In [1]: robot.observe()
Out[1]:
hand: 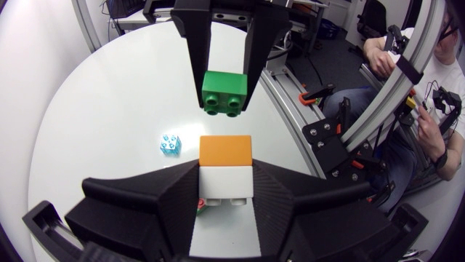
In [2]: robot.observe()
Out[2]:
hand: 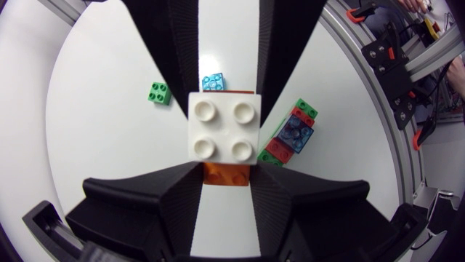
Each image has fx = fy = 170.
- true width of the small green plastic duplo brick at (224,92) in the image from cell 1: 30 mm
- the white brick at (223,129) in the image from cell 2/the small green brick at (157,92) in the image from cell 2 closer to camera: The white brick
